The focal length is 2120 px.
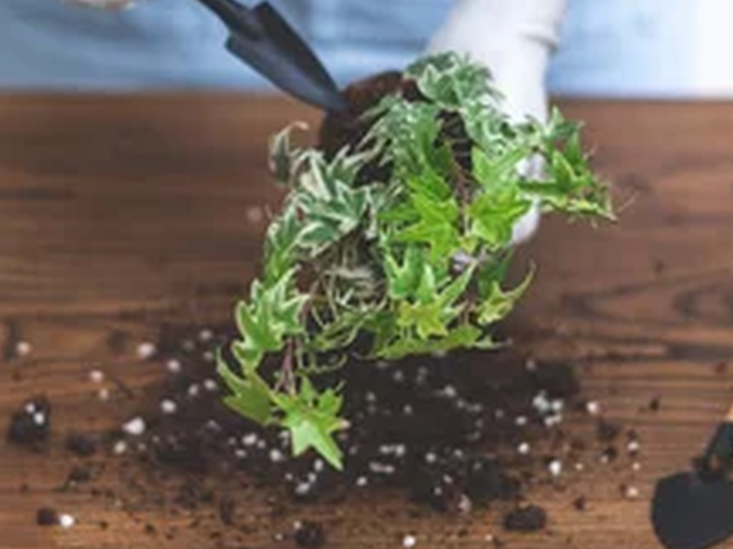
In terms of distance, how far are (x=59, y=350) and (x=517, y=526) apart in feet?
1.13

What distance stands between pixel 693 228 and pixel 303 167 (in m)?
0.40

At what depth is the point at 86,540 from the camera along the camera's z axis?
119 cm

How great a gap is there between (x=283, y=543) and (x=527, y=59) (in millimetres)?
516

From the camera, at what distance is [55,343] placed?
1.38 meters

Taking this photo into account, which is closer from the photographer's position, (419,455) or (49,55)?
(419,455)

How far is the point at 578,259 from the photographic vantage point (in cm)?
148

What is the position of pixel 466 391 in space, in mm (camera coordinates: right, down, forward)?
(63, 73, 1331)

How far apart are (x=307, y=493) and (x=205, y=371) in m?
0.15

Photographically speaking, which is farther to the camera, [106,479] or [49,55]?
[49,55]

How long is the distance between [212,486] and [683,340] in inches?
13.3

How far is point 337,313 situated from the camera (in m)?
1.17

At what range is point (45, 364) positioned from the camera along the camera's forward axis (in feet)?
4.47

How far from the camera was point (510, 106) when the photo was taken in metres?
1.53

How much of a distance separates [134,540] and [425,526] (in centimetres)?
17

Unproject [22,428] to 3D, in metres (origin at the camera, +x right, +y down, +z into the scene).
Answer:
(-0.21, 0.09, 1.28)

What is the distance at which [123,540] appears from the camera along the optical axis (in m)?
1.19

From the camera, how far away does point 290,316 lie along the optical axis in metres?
1.12

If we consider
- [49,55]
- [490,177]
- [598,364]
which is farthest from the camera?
[49,55]

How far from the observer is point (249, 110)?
5.46 feet

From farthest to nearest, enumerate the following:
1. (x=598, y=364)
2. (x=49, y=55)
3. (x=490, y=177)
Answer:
(x=49, y=55), (x=598, y=364), (x=490, y=177)

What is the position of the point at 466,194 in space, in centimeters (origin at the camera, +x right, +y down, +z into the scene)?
(6, -5, 120)
